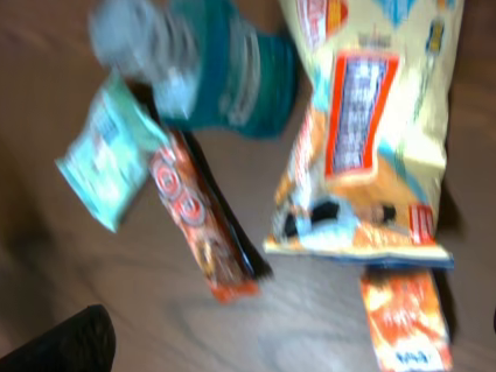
wrist cam up-down from the gripper's centerline to the chips bag near (374, 28):
6.5 cm up
gap fingertips the teal packet:
29.2 cm
L/R of the chips bag near (374, 28) w.r.t. gripper:
right
the chips bag near (374, 28) z-depth:
21.9 cm
